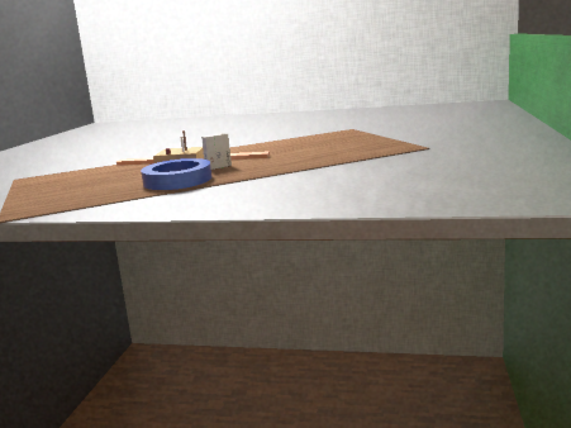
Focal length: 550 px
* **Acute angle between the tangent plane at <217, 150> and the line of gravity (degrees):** 0
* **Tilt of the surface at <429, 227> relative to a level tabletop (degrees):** 90
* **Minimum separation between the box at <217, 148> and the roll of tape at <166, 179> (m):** 0.018
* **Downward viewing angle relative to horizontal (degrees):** 18
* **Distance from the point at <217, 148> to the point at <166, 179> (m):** 0.139
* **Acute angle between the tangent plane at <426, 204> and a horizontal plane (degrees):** 0
